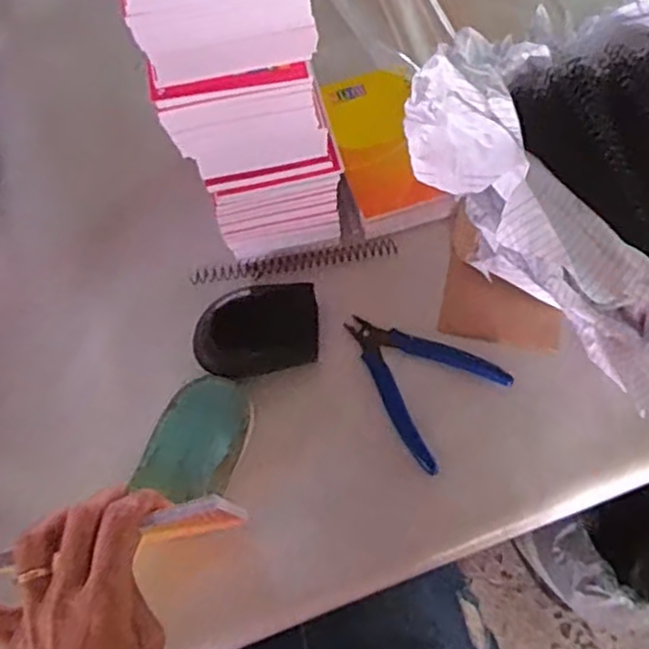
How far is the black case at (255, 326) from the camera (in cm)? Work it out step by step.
Edge pixels: (193, 332), (319, 331)
Physical size: about 9.2 cm
Size in the image = sqrt((319 - 193)^2 + (332 - 331)^2) = 126 px
Focal length: about 690 px
Depth = focal length * physical size / size in the image = 690 * 9.2 / 126 = 50.4 cm
